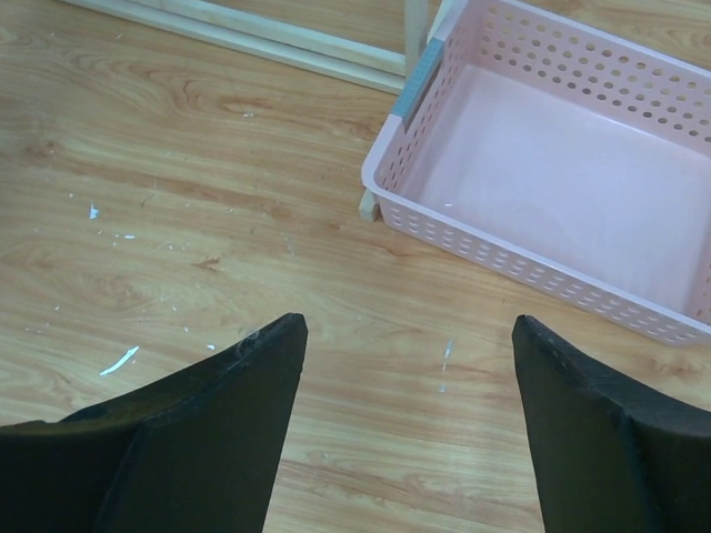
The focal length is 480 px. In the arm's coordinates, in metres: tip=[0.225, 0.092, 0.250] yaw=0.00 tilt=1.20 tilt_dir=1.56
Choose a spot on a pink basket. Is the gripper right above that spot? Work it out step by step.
Pink basket: pixel (574, 158)
Where the gripper would land: (411, 387)
Offset right in the picture ≈ 0.149 m
Offset up in the picture ≈ 0.207 m
Picture right, in the arm's axes = (cos(yaw), sin(yaw)) = (cos(0.00), sin(0.00)) = (1.000, 0.000)
Picture up, in the arm's axes = (-sin(yaw), cos(yaw)) = (0.000, 1.000)
Move = offset right * picture right + offset up * picture up = 0.149 * (1.000, 0.000) + 0.207 * (0.000, 1.000) = (0.149, 0.207) m
Target = tip + move = (0.225, 0.092) + (0.149, 0.207) = (0.374, 0.299) m
Length of the move = sqrt(0.149^2 + 0.207^2) = 0.255 m
Lined up (within 0.02 m)? 0.255 >= 0.02, so no
